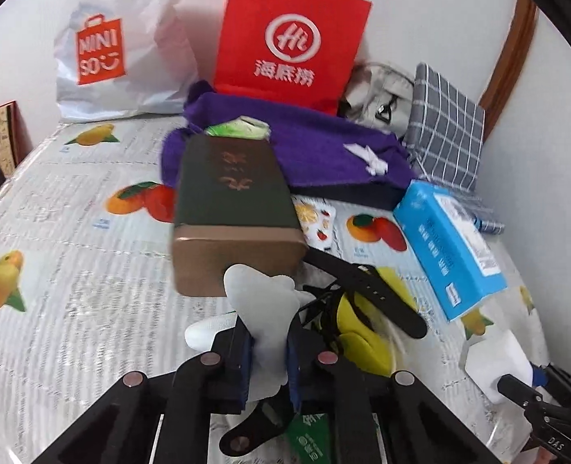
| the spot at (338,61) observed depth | 34.9 cm |
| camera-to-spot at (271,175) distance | 18.0 cm |
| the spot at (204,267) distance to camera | 14.3 cm |
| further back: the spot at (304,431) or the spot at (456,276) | the spot at (456,276) |
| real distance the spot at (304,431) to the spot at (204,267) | 11.8 cm |
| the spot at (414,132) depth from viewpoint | 38.0 cm |
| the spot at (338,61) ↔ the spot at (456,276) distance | 36.7 cm |
